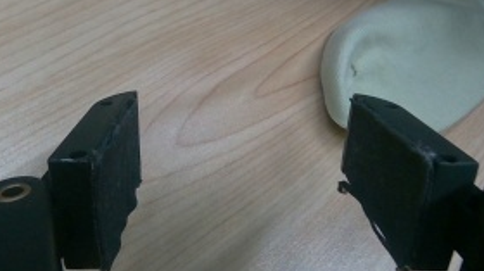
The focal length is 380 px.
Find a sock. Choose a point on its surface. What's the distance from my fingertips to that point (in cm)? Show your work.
Where the fingertips would meet: pixel (241, 133), depth ~ 11.4 cm
Sock: pixel (431, 49), depth ~ 18.8 cm
Forward = object depth - fingertip depth = 18.8 - 11.4 = 7.4 cm
Right of the fingertips ~ 10.2 cm
Down from the fingertips ~ -3.8 cm
Total distance = sqrt(forward**2 + right**2 + down**2) = sqrt(7.4**2 + 10.2**2 + (-3.8)**2) = 13.2 cm
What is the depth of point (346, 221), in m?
0.13
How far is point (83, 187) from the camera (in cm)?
6.7
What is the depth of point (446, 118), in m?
0.17
